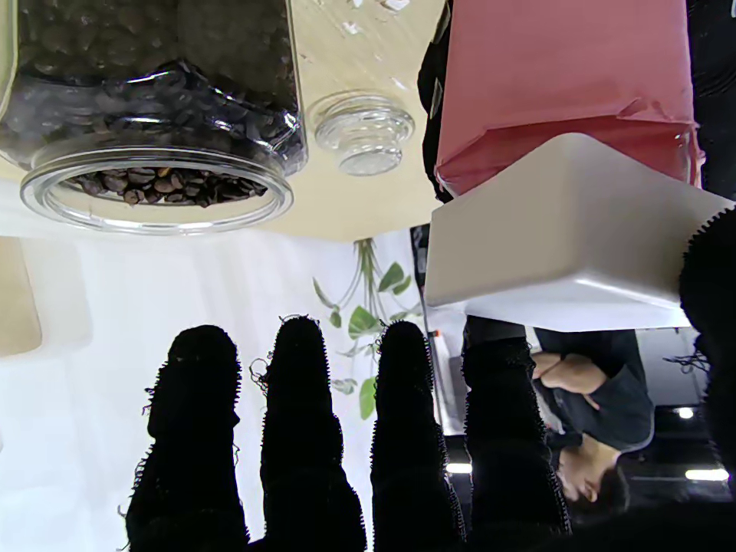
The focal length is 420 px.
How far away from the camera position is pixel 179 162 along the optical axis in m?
0.15

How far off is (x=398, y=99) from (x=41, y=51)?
289 millimetres

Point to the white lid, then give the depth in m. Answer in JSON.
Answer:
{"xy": [566, 231], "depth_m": 0.070}

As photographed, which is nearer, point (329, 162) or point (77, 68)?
point (77, 68)

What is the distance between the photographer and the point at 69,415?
0.43 metres

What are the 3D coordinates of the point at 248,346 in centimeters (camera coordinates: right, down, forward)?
(-18.2, 10.9, 66.9)

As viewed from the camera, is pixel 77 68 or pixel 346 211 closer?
pixel 77 68

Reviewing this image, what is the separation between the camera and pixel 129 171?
0.19 metres

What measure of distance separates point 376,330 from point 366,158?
2.272 ft

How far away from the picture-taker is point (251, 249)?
742 mm

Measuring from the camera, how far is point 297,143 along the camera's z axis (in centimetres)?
18.0

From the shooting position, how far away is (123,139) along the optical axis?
0.14m

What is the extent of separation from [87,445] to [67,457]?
21 mm

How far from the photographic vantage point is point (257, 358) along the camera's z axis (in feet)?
2.22

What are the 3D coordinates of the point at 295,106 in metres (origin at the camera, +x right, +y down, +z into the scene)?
(-0.028, -0.066, 0.167)

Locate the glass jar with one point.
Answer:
(146, 100)

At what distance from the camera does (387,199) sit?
693mm

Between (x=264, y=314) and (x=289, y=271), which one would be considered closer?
(x=264, y=314)

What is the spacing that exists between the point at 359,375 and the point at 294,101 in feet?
2.77
